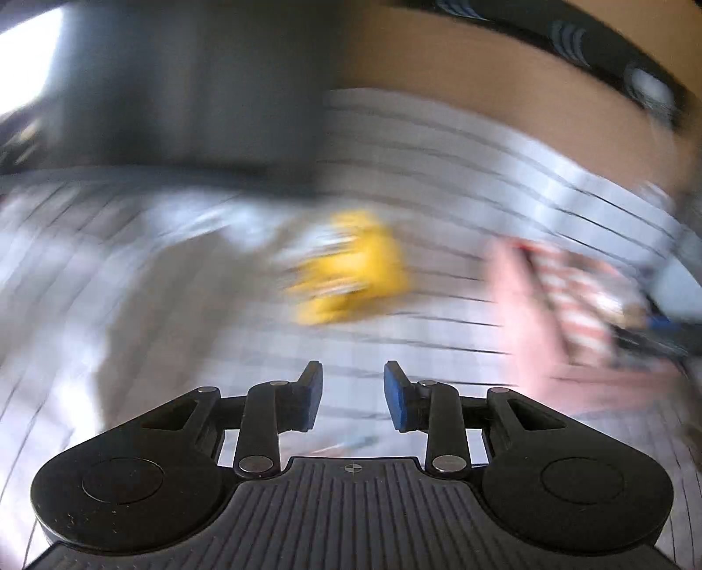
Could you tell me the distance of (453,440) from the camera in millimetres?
67

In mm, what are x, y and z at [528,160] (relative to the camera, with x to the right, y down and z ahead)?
(219, -157, 347)

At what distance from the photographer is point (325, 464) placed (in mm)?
60

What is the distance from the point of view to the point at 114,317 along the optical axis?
8.71 inches

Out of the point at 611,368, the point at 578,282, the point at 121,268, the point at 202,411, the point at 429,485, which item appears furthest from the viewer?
the point at 578,282

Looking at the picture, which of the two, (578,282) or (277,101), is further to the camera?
(578,282)

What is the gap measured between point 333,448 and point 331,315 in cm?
13.0

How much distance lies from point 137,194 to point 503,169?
0.481 m

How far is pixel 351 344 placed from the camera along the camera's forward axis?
28.8 centimetres

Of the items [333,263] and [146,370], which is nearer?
[146,370]

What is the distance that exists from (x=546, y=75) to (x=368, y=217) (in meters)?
0.314

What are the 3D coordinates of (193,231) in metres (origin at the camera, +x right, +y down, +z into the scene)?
(-0.177, -0.060, 0.327)

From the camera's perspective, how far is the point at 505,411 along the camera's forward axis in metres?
0.076

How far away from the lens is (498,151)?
1.192 feet

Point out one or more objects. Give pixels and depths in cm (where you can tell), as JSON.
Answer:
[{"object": "yellow funnel", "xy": [351, 268], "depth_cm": 29.7}, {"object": "pink box", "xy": [570, 316]}]

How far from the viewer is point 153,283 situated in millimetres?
267

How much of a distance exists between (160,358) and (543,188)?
1.521ft

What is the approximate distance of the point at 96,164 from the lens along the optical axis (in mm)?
257
